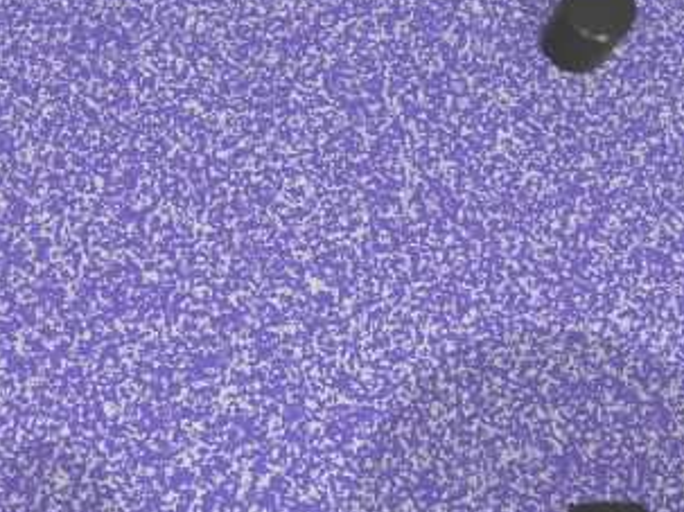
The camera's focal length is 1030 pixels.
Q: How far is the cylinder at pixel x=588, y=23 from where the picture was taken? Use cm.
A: 31.2 centimetres
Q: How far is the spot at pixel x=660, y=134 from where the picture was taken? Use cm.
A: 33.4 centimetres
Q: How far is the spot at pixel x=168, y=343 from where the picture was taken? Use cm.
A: 29.9 centimetres
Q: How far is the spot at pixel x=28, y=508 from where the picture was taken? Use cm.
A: 28.3 centimetres
